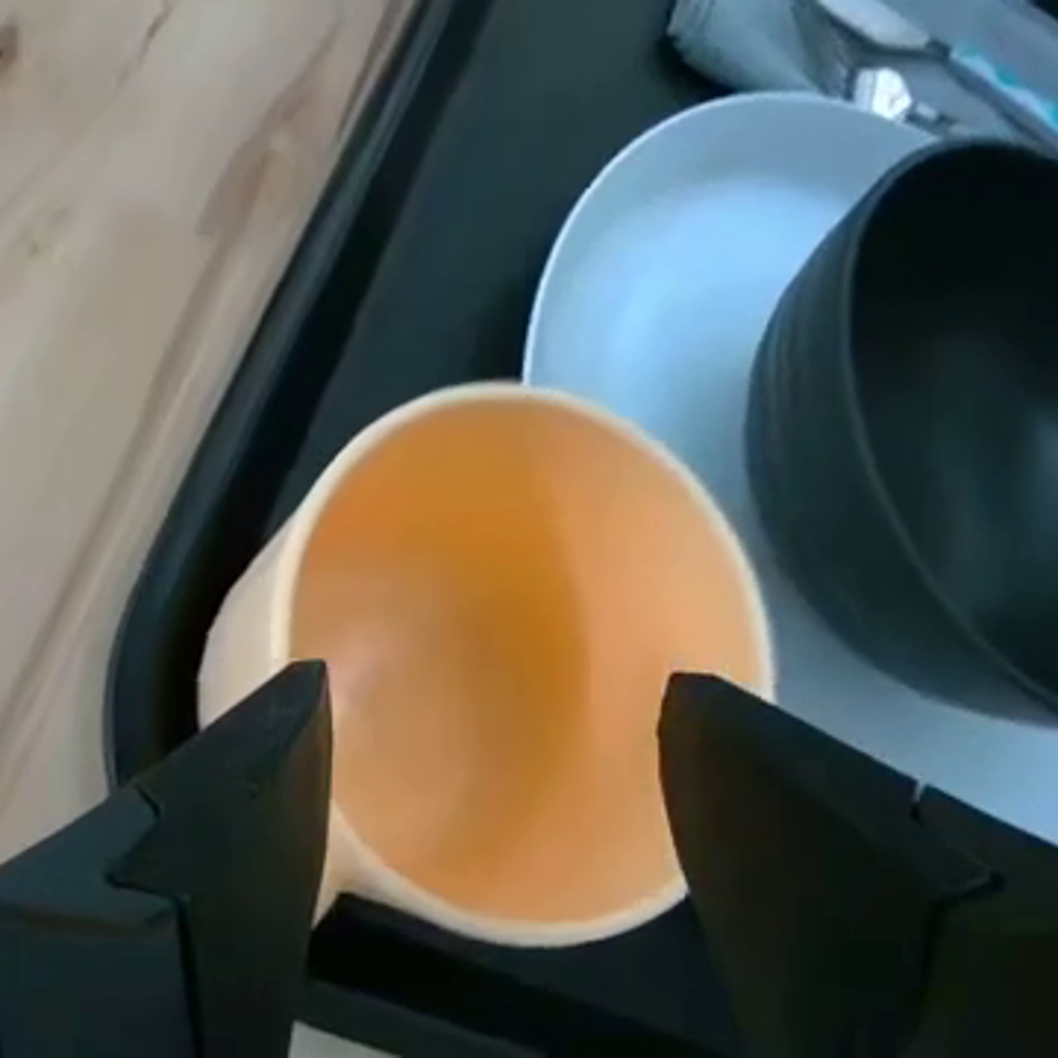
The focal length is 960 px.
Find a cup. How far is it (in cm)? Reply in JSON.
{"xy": [504, 571], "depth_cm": 20.9}
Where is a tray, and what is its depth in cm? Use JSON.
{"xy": [530, 83], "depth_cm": 29.8}
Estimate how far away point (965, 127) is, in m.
0.36
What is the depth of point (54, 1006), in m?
0.04
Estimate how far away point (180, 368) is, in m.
0.24
